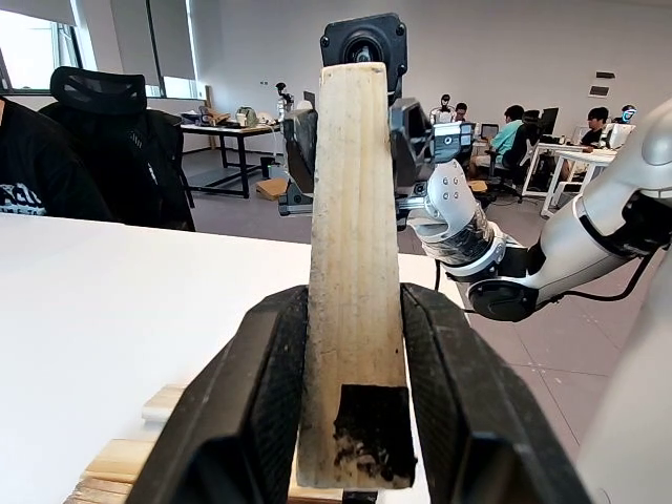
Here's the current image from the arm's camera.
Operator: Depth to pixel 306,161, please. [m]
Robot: 0.136m
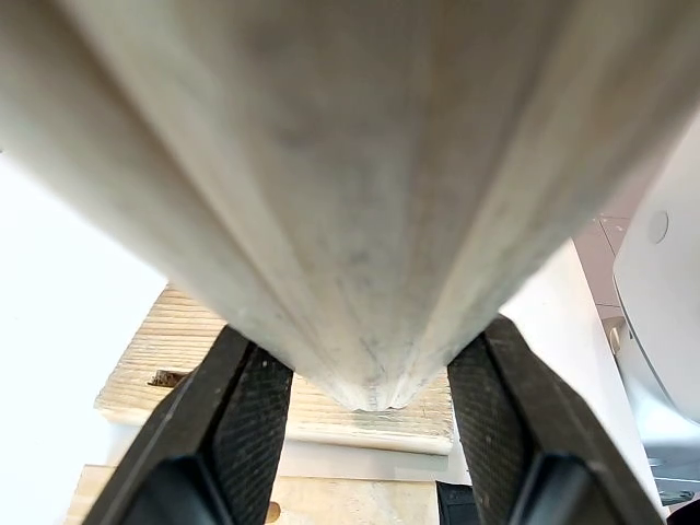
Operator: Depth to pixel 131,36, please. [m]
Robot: 0.031m
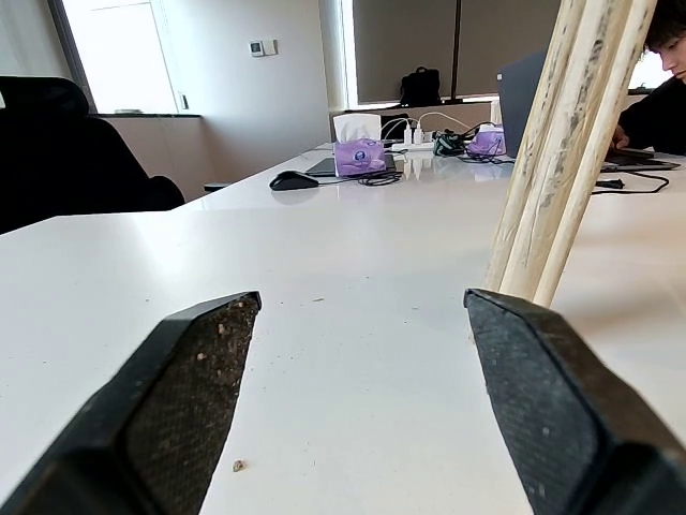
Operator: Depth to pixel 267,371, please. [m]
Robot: 0.199m
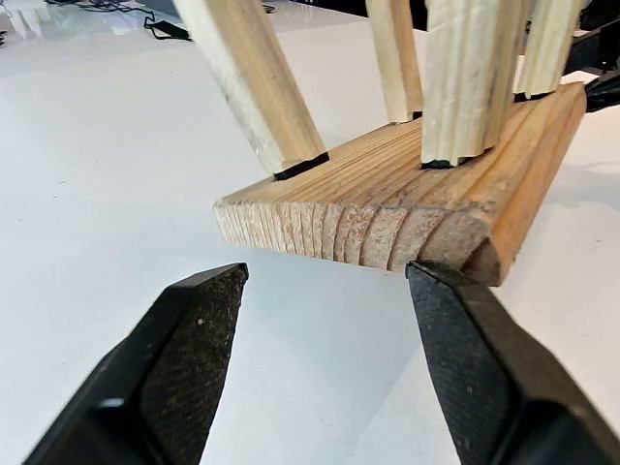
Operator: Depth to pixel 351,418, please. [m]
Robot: 0.137m
